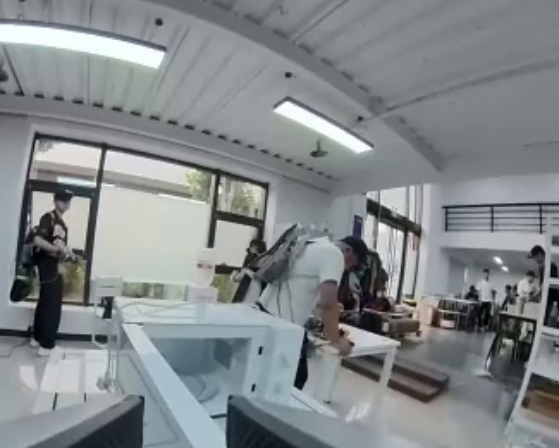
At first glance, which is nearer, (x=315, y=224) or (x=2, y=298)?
(x=2, y=298)

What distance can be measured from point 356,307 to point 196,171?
11.254 feet

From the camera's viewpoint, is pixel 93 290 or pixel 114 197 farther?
pixel 114 197

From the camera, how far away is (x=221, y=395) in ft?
1.888

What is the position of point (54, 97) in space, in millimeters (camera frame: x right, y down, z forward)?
(-2409, -1634, 2188)

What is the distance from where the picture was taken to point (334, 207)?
5.012m

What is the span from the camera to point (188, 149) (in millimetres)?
3390

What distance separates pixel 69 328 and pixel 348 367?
143.26 inches

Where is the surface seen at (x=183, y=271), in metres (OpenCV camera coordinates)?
(-1.337, 0.655, 3.456)

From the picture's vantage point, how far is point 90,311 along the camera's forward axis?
7.725 feet

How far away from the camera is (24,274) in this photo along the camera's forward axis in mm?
1773

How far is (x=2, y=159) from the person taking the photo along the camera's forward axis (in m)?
1.870

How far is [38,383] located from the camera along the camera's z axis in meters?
1.205

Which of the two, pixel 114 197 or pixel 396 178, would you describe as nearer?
pixel 114 197

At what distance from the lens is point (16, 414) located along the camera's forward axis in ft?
2.629

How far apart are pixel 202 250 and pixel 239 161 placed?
1.504m

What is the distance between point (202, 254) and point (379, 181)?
2874mm
